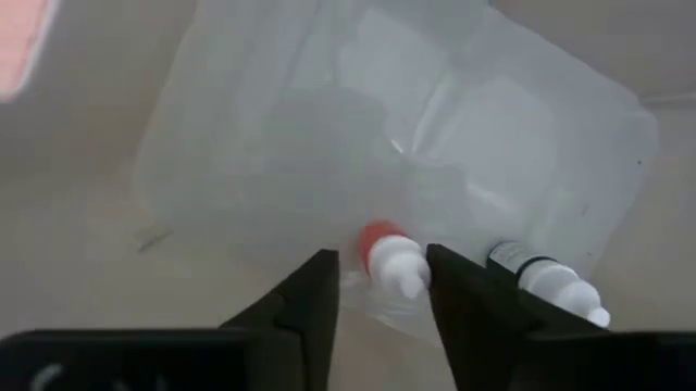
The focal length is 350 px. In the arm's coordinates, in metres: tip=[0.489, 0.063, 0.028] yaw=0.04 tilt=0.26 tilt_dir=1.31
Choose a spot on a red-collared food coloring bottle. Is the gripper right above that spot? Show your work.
Red-collared food coloring bottle: pixel (392, 259)
Going straight down, the gripper lands at: (384, 256)
Offset right in the picture ≈ -0.001 m
Offset up in the picture ≈ 0.003 m
Picture right, in the arm's axes = (cos(yaw), sin(yaw)) = (cos(0.04), sin(0.04)) = (0.999, 0.040)
Picture up, in the arm's axes = (-sin(yaw), cos(yaw)) = (-0.040, 0.999)
Move = offset right · picture right + offset up · picture up = -0.001 · (0.999, 0.040) + 0.003 · (-0.040, 0.999) = (-0.001, 0.003) m
Target = tip + move = (0.489, 0.063) + (-0.001, 0.003) = (0.488, 0.066) m
Distance to move = √((-0.001)² + 0.003²) = 0.003 m
Lined up (within 0.02 m)? 0.003 < 0.02, so yes
